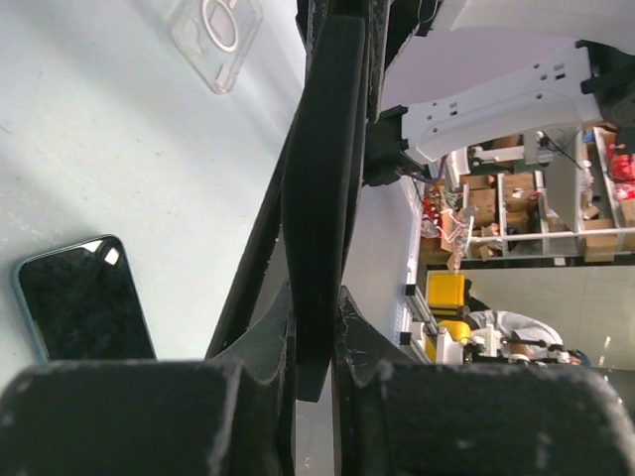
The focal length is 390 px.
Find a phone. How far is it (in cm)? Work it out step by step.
Pixel: (84, 305)
Endpoints: (29, 325), (136, 294)
Apparent size = √((136 − 29)² + (325 − 294)²) = 111 px
Actual size ≈ 6.9 cm
Distance = focal length × actual size / apparent size = 390 × 6.9 / 111 = 24.2 cm
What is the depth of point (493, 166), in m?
1.453
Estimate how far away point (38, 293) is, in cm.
23.1
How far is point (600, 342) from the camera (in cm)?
432.1
